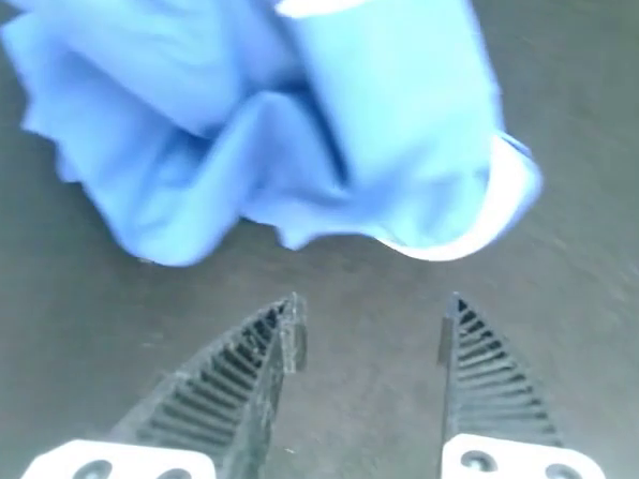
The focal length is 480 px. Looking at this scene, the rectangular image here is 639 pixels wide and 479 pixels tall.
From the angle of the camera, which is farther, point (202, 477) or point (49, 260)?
point (49, 260)

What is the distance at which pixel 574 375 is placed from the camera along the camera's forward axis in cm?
20.6

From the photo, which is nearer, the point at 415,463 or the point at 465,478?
the point at 465,478

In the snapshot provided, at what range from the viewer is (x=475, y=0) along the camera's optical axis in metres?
0.204

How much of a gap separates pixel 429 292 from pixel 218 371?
0.123 metres

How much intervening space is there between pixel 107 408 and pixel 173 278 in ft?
0.194

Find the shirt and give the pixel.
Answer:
(284,123)

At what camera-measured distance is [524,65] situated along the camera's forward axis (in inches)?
8.06

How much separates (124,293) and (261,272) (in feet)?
0.182

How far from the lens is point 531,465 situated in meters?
0.076

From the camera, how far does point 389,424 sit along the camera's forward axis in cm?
20.4

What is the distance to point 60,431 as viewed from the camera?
0.656ft

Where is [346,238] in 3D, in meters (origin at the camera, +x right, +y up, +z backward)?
(0.012, 0.000, -0.203)

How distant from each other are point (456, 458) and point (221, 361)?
5.1cm

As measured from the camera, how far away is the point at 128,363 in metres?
0.200

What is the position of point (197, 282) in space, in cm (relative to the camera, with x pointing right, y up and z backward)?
(-5.0, -1.8, -20.1)

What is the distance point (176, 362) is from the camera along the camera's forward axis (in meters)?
0.201
